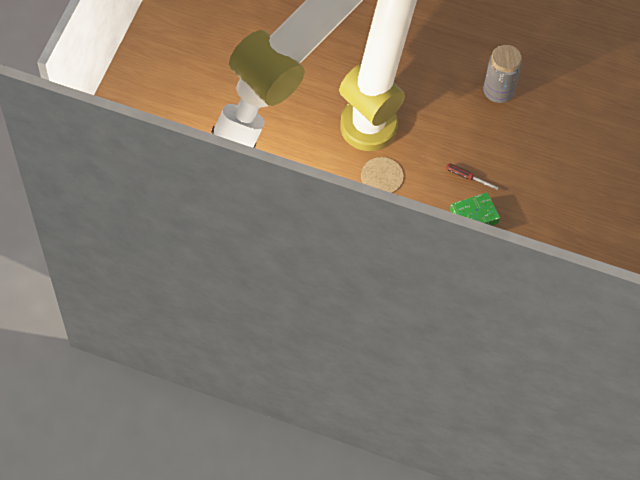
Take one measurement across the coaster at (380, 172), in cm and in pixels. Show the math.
Actual span ≈ 9.5 cm
Edge pixels: (364, 167), (402, 179)
Span in the image = √((402 - 364)² + (179 - 167)²) = 40 px
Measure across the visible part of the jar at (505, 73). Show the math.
Actual span ≈ 7.4 cm
Edge pixels: (487, 69), (518, 77)
Span in the image = √((518 - 487)² + (77 - 69)²) = 32 px
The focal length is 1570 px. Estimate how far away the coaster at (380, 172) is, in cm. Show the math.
Depth = focal length · actual span / span in the image = 1570 · 9.5 / 40 = 372.9 cm
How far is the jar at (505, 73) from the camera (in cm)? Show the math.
Depth = focal length · actual span / span in the image = 1570 · 7.4 / 32 = 363.1 cm
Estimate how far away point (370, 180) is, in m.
3.625
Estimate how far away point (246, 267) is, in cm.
346.3
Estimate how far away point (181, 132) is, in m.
3.041
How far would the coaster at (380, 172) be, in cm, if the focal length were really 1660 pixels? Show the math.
Depth = focal length · actual span / span in the image = 1660 · 9.5 / 40 = 394.2 cm
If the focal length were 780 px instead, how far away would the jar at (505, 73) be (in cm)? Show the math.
Depth = focal length · actual span / span in the image = 780 · 7.4 / 32 = 180.4 cm
